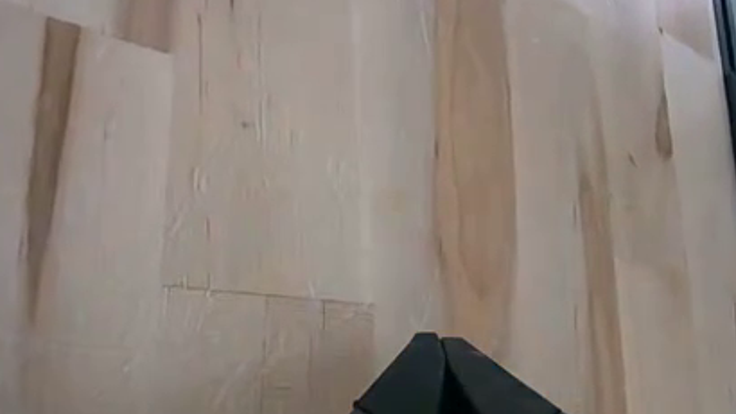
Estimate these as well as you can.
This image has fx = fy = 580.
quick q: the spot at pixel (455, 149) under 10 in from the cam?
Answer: Yes
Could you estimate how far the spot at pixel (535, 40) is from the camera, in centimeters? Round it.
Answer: 17
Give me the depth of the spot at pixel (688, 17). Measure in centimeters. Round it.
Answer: 24
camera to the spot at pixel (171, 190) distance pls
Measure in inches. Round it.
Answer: 4
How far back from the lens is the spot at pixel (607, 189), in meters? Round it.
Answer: 0.18
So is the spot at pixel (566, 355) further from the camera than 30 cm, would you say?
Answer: No
